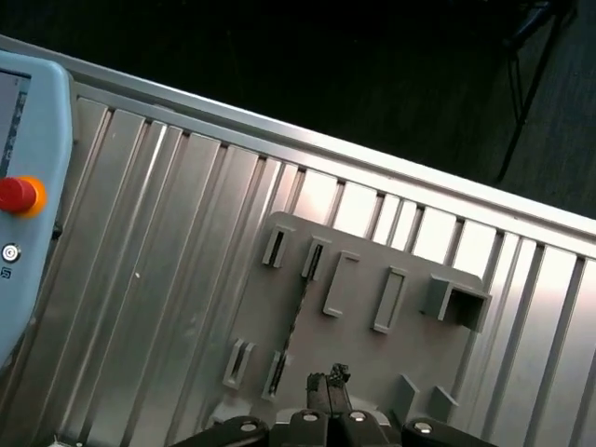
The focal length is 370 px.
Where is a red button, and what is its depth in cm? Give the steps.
Location: (17, 193)
Opposite edges: (18, 179), (18, 212)
Apparent span = 212 - 179 = 33 px
True span ≈ 2.8 cm
Depth = focal length * true span / apparent span = 370 * 2.8 / 33 = 31.4 cm
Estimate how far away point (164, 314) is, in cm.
34.9
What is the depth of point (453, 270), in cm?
34.3
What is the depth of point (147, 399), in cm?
34.5
